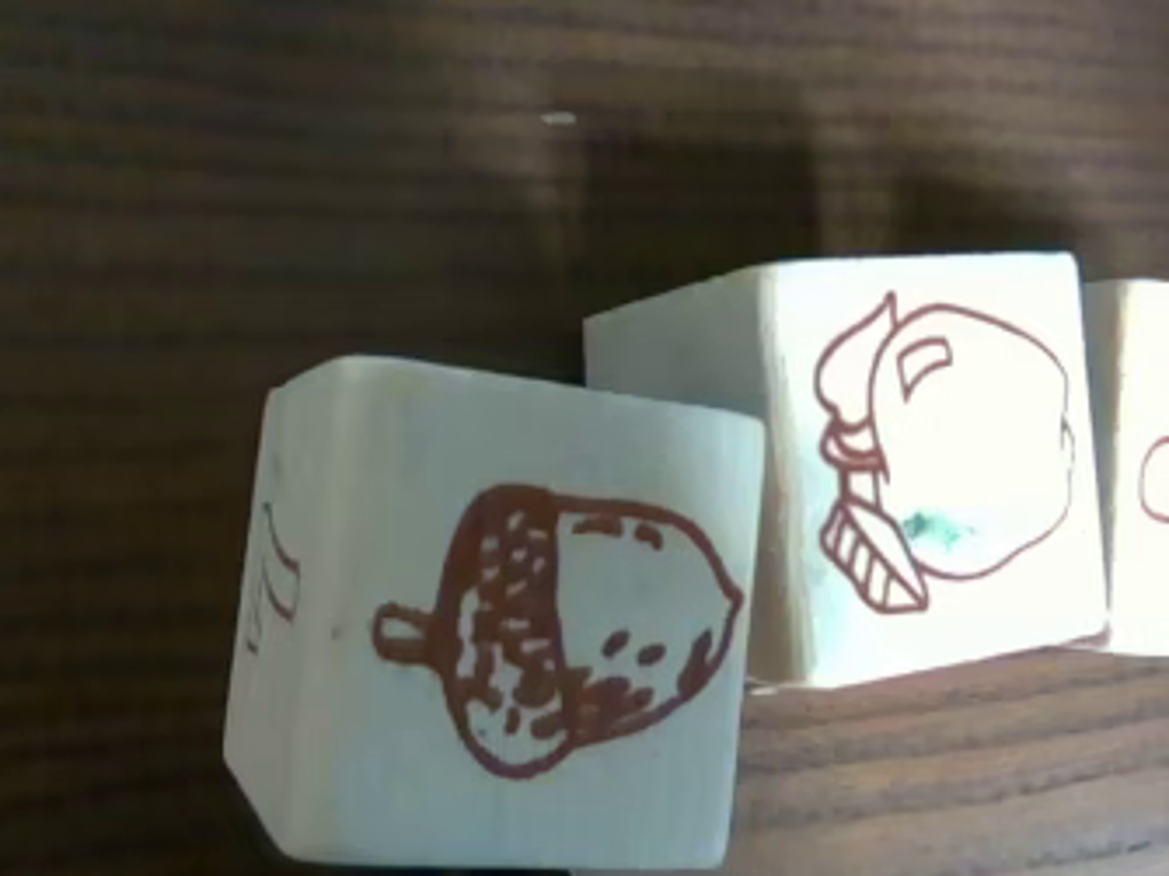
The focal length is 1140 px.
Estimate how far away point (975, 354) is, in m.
0.085
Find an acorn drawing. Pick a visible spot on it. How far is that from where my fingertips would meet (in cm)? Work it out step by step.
Where the fingertips would meet: at (440, 868), depth ≈ 9.5 cm
Acorn drawing: at (570, 661), depth ≈ 7.3 cm
Ahead = object depth - fingertip depth = 7.3 - 9.5 = -2.2 cm
Right of the fingertips ≈ 0.9 cm
Down from the fingertips ≈ -2.1 cm
Distance = √(ahead² + right² + down²) = √((-2.2)² + 0.9² + (-2.1)²) = 3.2 cm
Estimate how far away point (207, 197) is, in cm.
9.5
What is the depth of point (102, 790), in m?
0.090
